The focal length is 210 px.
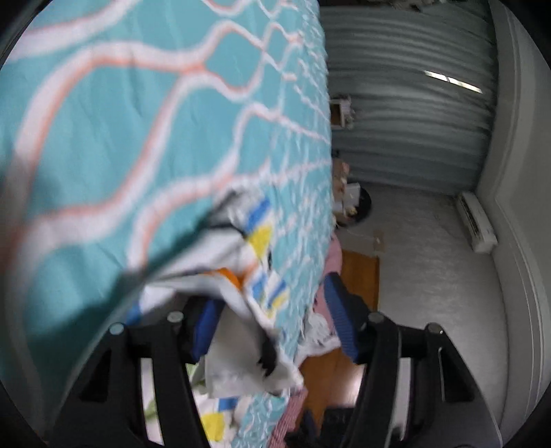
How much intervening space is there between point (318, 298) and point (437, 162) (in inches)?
78.68

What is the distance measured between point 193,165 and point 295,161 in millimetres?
273

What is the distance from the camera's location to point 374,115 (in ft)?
5.52

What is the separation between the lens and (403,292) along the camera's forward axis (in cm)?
131.4

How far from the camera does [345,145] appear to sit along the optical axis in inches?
79.33

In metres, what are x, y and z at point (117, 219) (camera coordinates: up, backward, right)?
(0.003, -0.087, -0.082)

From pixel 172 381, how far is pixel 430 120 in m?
2.37

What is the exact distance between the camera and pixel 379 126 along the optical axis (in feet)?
5.72

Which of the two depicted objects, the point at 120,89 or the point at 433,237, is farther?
the point at 433,237

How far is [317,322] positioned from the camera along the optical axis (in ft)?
2.89

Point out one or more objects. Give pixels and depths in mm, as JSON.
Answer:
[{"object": "wooden floor", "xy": [358, 276], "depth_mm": 1440}, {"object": "grey curtain", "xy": [406, 103], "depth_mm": 1469}, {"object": "garment", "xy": [241, 331], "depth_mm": 115}]

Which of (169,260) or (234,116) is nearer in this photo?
(169,260)

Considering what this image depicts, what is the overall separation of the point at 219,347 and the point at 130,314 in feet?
0.20

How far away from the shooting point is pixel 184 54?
0.10 metres

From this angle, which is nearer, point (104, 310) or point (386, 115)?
point (104, 310)

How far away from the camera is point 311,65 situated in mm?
447

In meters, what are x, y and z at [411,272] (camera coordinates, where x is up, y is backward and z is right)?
(-0.377, -1.408, 1.085)

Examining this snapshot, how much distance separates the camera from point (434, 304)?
1165 millimetres
